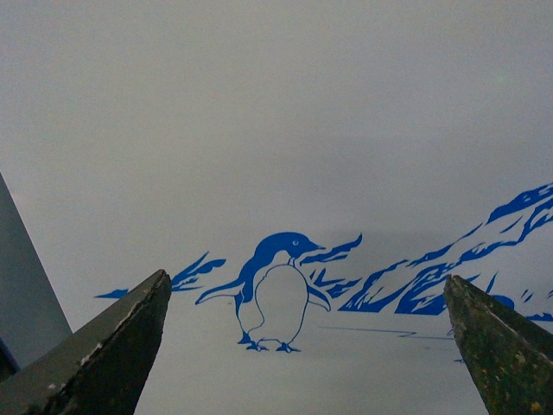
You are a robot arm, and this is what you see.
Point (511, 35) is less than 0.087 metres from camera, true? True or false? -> false
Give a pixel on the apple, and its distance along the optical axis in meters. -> I don't see any apple in this image.
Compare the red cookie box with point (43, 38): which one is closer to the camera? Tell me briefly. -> I can't tell, because I don't see any red cookie box.
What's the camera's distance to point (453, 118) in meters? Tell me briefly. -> About 0.192 metres from the camera.
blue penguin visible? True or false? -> true
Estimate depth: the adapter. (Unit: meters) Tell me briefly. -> I can't find the adapter in this picture.
